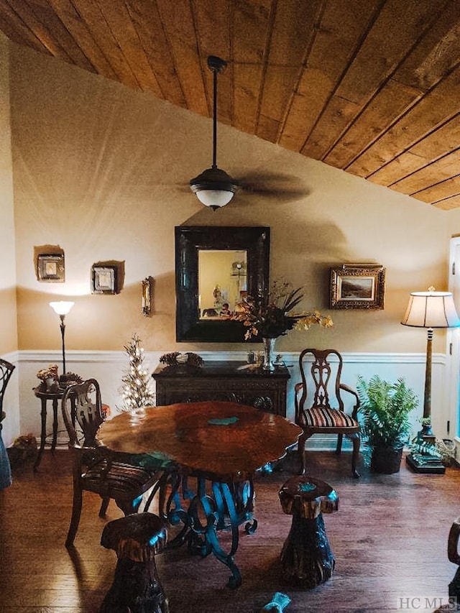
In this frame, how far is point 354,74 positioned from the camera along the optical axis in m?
2.35

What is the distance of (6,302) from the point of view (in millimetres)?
4129

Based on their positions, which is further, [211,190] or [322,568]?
[211,190]

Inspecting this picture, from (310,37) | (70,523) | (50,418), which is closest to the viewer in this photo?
(310,37)

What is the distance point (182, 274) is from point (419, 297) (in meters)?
2.13

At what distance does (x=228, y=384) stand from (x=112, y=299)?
1.43m

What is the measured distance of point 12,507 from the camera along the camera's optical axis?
3219mm

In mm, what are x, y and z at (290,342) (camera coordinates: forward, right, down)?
(4312, 585, 350)

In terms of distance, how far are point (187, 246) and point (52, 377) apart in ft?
5.57

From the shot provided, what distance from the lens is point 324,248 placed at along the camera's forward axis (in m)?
4.22

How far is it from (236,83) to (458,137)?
4.93ft

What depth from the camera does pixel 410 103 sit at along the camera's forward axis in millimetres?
2457

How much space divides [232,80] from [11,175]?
93.3 inches

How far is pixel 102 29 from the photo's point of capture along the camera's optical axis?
3051mm

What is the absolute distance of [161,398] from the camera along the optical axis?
381 cm

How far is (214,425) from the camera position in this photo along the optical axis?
8.91 feet

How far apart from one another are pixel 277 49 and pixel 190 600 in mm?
2970

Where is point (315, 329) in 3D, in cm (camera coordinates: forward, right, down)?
(429, 83, 22)

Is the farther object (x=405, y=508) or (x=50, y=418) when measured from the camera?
(x=50, y=418)

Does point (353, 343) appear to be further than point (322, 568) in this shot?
Yes

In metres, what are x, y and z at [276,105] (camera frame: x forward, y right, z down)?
(3.20, 0.34, -1.46)

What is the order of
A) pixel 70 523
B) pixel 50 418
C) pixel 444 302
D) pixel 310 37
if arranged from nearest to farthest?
pixel 310 37 < pixel 70 523 < pixel 444 302 < pixel 50 418

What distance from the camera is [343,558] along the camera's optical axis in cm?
266
